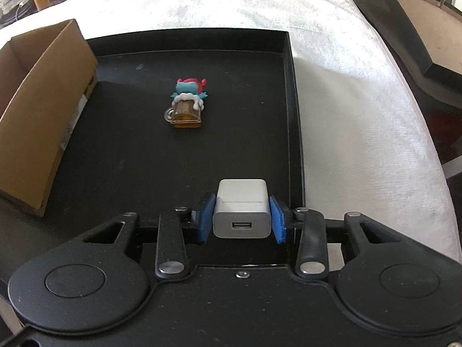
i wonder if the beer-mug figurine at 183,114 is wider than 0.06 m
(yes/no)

no

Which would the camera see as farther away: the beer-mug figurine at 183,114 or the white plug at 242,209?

the beer-mug figurine

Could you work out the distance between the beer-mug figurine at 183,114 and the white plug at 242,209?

4.8 in

